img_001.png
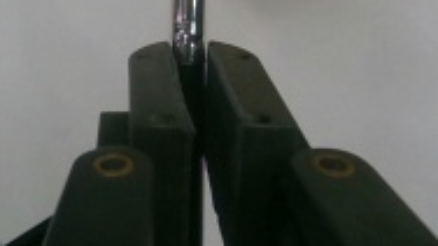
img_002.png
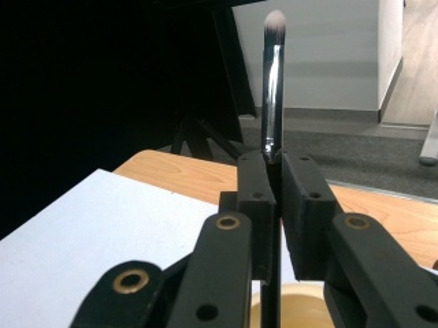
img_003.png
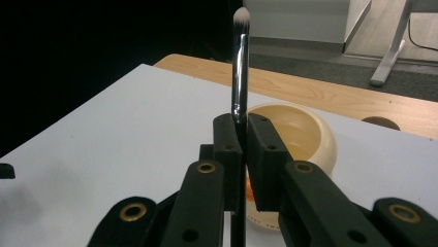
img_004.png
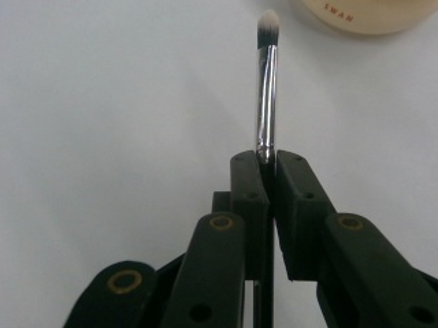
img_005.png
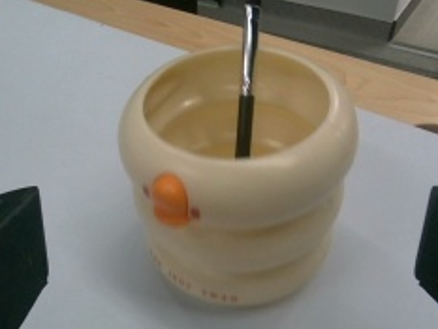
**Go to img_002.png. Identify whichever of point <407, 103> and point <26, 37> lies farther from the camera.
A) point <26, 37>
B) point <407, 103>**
B) point <407, 103>

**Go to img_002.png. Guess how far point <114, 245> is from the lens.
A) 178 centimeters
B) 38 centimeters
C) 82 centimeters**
B) 38 centimeters

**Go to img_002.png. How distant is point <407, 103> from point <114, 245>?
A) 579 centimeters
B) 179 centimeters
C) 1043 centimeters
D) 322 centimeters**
B) 179 centimeters

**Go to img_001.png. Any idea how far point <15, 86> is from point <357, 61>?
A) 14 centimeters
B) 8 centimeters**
A) 14 centimeters

